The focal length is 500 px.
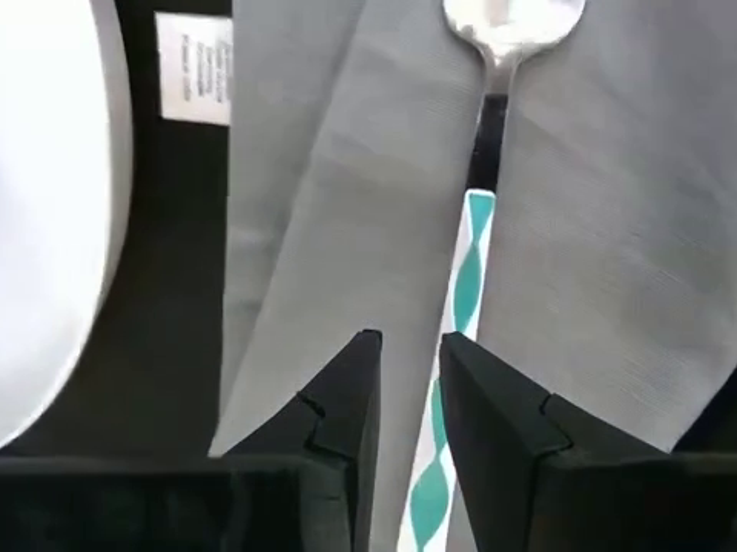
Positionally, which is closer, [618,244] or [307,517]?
[307,517]

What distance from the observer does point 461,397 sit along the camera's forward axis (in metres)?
0.09

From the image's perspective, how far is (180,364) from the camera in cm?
16.0

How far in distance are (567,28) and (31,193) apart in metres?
0.15

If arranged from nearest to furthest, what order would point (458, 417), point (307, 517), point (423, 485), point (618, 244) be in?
point (307, 517) < point (458, 417) < point (618, 244) < point (423, 485)

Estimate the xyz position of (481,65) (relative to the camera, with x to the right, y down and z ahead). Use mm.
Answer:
(24, -46, 107)

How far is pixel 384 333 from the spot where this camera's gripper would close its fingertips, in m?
0.03

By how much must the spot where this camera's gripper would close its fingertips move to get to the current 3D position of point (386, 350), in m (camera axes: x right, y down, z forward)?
(-0.007, 0.002, 0.027)

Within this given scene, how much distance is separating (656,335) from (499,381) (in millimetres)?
62

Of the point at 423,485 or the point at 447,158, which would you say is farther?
the point at 423,485

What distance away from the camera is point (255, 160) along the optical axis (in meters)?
0.13

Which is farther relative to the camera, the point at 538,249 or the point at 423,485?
the point at 423,485

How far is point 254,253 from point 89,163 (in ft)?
0.16

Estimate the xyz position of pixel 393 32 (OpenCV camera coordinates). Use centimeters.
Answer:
(0.6, -5.3, 10.9)

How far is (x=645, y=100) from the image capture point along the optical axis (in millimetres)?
102

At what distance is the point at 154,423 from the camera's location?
6.84 inches

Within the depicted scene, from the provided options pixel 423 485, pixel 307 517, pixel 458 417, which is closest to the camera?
pixel 307 517

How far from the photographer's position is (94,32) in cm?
11.2

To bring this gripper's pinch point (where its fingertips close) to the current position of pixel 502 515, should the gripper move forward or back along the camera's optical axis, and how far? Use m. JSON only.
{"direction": "back", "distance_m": 0.039}

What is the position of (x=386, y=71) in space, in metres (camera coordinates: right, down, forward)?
(0.004, -0.046, 0.112)

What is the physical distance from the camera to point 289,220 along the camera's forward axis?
130mm

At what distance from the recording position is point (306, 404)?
0.236 ft

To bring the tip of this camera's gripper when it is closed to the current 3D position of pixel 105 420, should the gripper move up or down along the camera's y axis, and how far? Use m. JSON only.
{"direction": "down", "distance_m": 0.033}

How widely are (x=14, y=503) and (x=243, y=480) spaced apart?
16 mm

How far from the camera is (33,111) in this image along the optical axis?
134 mm

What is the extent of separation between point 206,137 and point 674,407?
0.450 ft

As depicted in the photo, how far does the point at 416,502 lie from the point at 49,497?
131 millimetres
